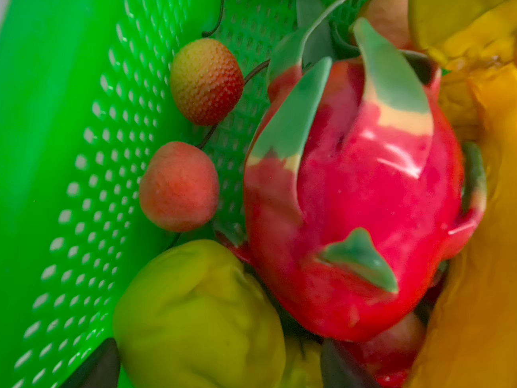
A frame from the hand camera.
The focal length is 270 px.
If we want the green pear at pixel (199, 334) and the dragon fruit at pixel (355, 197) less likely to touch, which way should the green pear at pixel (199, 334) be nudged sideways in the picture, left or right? left
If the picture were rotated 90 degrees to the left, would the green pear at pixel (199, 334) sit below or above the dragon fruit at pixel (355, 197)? below
